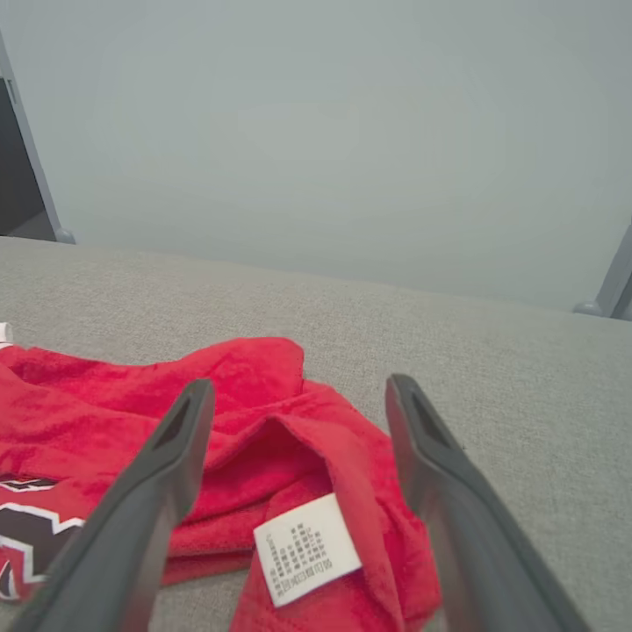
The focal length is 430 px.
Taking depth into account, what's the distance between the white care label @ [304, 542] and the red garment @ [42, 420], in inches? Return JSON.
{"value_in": 5.7}

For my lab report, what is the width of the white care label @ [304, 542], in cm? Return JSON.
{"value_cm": 3.1}

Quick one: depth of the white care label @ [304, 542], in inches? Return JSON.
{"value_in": 5.6}

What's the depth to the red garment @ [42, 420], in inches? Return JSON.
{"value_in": 8.3}

